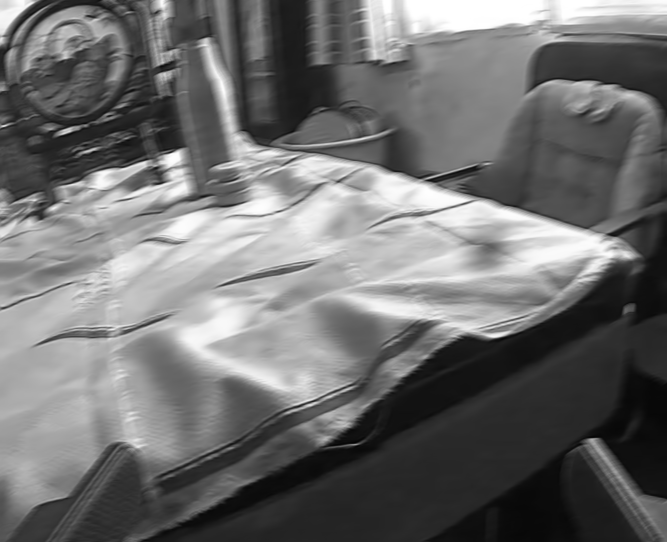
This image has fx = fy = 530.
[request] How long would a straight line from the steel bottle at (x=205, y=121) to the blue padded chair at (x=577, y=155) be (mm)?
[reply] The blue padded chair at (x=577, y=155) lies at a distance from the steel bottle at (x=205, y=121) of about 753 millimeters.
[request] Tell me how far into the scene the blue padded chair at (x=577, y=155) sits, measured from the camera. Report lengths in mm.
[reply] The blue padded chair at (x=577, y=155) appears at a camera distance of 980 millimeters.
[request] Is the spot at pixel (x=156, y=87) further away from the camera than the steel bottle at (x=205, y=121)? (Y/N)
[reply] Y
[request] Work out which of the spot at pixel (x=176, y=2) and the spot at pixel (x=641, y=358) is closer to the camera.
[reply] Of the spot at pixel (x=176, y=2) and the spot at pixel (x=641, y=358), the shallower in depth is the spot at pixel (x=641, y=358).
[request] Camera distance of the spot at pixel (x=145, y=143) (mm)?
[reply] The distance between the camera and the spot at pixel (x=145, y=143) comes out to 808 millimeters.
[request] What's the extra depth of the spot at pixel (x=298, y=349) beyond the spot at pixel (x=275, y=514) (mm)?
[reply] From the camera, the spot at pixel (x=298, y=349) is more distant than the spot at pixel (x=275, y=514) by 38 millimeters.
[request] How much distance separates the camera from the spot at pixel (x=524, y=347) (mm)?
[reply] From the viewpoint of this photo, the spot at pixel (x=524, y=347) is 255 millimeters away.
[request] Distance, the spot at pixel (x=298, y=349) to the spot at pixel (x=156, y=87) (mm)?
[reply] The distance separating the spot at pixel (x=298, y=349) and the spot at pixel (x=156, y=87) is roughly 712 millimeters.
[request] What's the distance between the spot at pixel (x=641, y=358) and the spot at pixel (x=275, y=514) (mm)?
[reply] A string stretched from the spot at pixel (x=641, y=358) to the spot at pixel (x=275, y=514) would measure 1182 millimeters.
